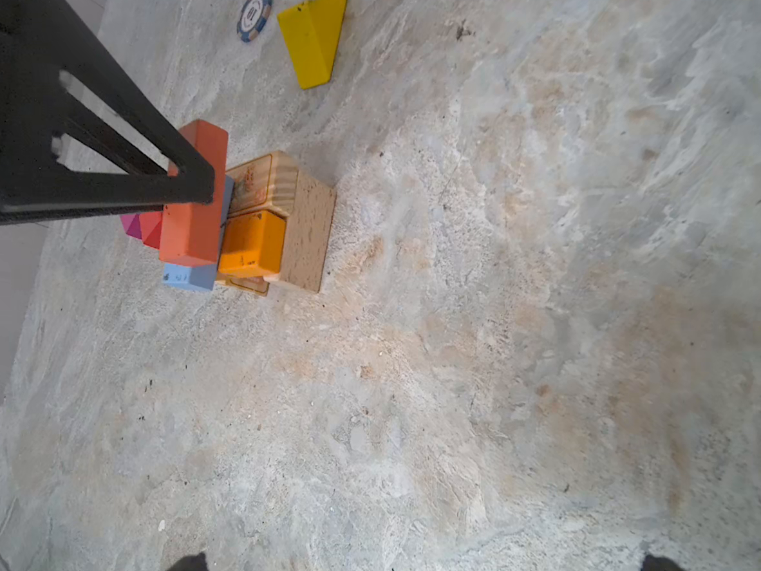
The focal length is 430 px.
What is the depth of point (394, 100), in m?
0.248
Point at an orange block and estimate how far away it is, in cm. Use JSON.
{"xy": [252, 247], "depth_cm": 22.5}
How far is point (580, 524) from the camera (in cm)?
15.8
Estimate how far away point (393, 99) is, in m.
0.249
